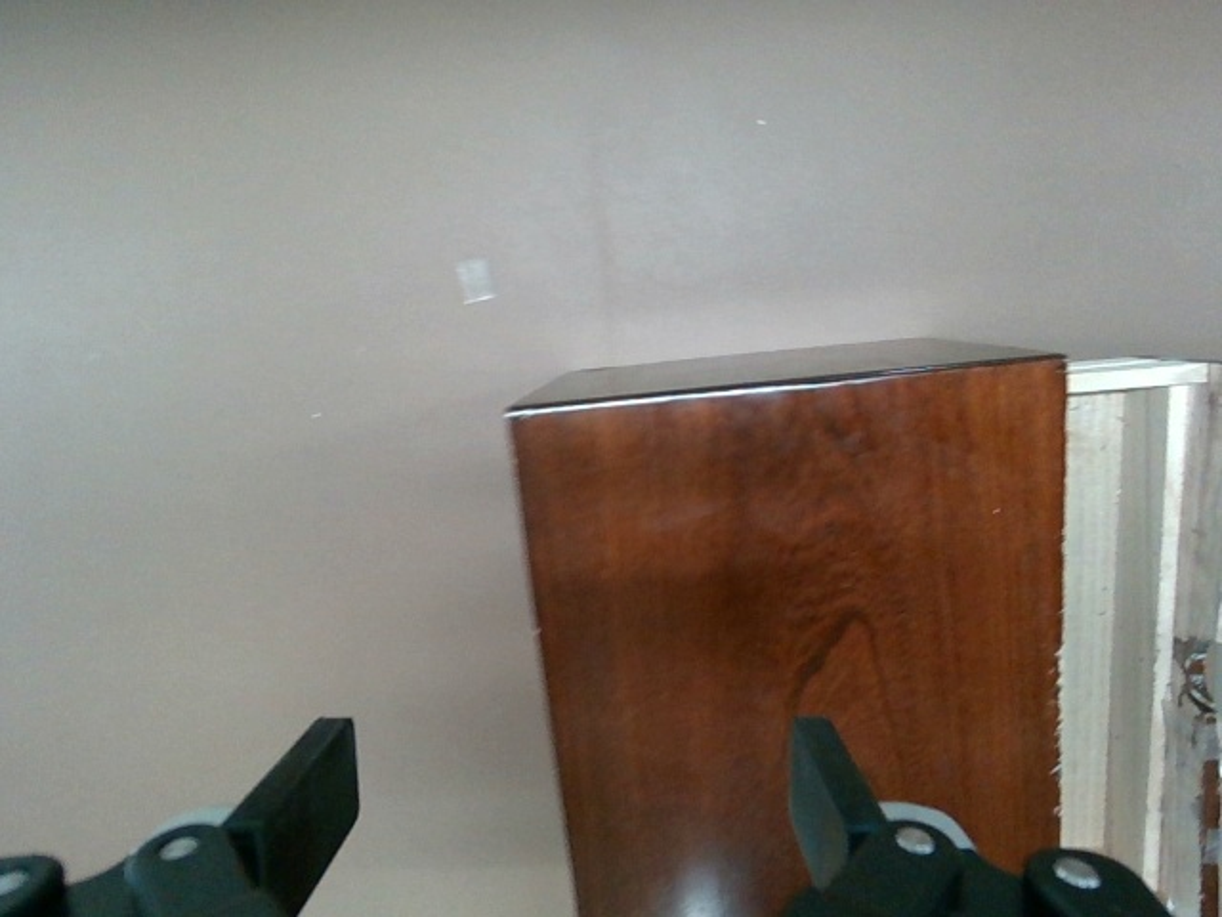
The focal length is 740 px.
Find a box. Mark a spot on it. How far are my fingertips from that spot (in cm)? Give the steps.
Where the fingertips would meet: pixel (570, 746), depth ≈ 16.4 cm
Box: pixel (802, 612), depth ≈ 36.0 cm
Ahead = object depth − fingertip depth = 36.0 − 16.4 = 19.6 cm
Right of the fingertips ≈ 10.1 cm
Down from the fingertips ≈ 0.9 cm
Total distance = √(ahead² + right² + down²) = √(19.6² + 10.1² + 0.9²) = 22.1 cm
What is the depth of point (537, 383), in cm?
55.9
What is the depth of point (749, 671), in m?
0.368
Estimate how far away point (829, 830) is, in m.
0.120
